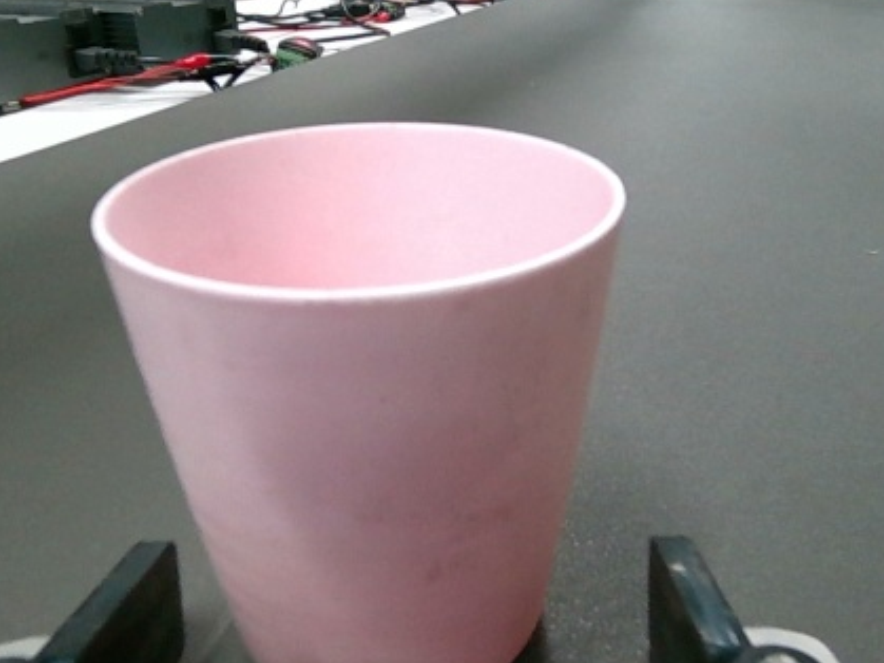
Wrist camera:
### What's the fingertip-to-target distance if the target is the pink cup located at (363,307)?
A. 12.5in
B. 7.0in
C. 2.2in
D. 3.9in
D.

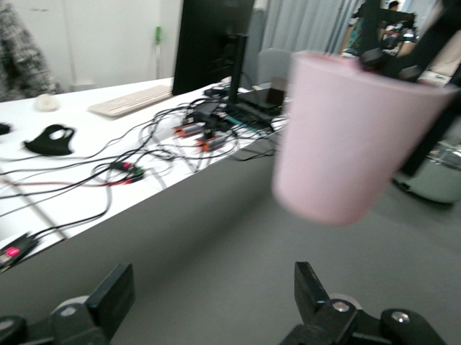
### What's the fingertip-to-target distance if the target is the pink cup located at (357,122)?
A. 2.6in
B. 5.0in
B.

